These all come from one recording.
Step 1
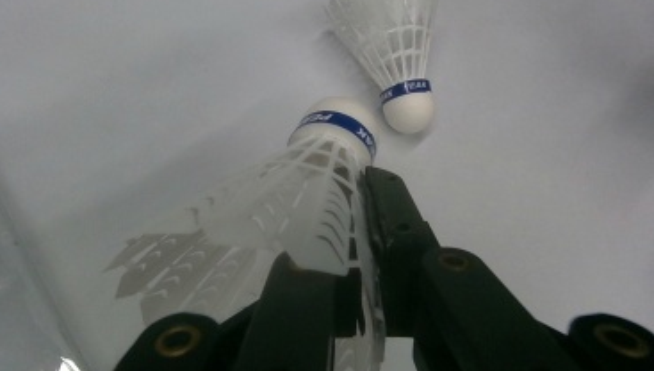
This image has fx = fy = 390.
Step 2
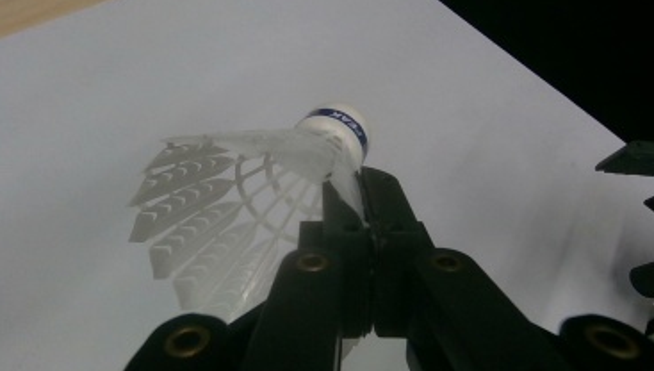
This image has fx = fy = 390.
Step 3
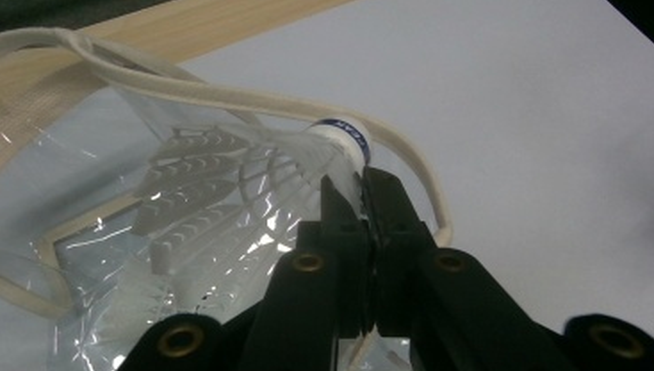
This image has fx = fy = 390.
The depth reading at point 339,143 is 0.13 m.
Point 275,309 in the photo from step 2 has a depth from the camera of 0.06 m.
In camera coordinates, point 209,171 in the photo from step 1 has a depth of 0.17 m.
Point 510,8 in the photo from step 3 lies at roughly 0.50 m from the camera.
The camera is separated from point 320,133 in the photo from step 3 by 0.14 m.
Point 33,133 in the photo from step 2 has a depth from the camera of 0.25 m.
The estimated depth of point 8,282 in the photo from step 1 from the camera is 0.14 m.
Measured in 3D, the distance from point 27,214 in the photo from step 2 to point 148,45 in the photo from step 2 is 0.15 m.
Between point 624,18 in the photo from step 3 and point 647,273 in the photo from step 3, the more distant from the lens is point 624,18 in the photo from step 3.
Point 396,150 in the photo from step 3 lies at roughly 0.18 m from the camera.
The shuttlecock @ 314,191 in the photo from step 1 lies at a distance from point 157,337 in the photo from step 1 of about 0.05 m.
